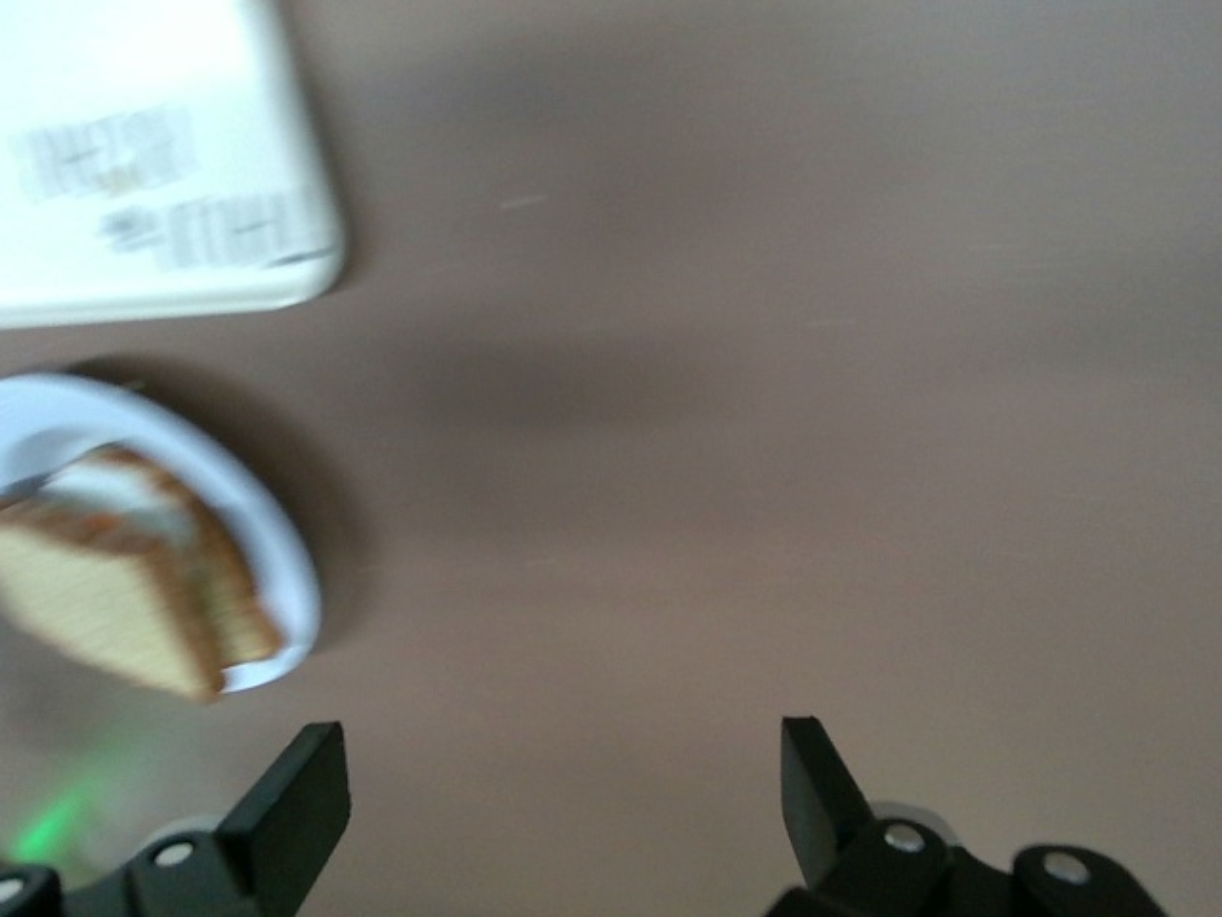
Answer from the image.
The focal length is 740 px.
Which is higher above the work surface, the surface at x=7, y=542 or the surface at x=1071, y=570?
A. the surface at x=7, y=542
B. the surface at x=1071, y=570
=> A. the surface at x=7, y=542
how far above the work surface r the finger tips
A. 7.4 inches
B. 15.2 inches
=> A. 7.4 inches
